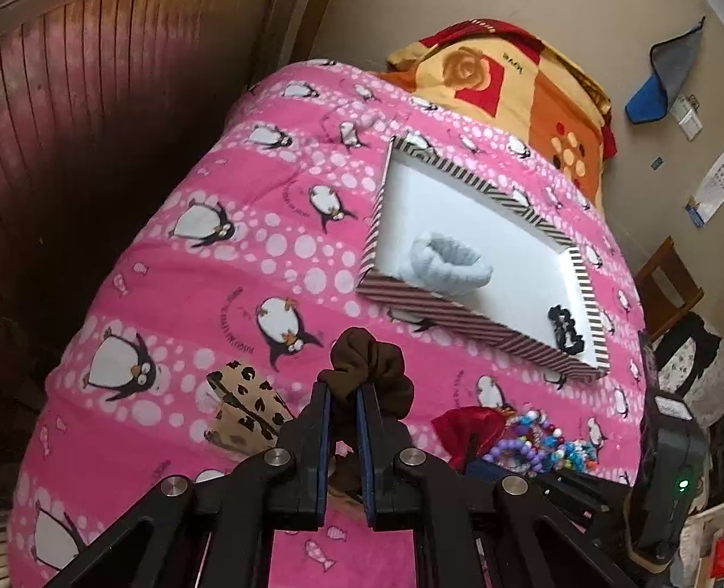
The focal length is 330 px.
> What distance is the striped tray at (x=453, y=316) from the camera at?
27.5 centimetres
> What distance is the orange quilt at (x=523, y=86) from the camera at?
55.9 centimetres
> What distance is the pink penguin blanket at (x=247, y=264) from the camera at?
24.6 centimetres
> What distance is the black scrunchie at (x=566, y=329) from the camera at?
37.3 centimetres
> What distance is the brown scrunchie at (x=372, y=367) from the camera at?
12.4 centimetres
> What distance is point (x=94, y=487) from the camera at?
12.3 centimetres
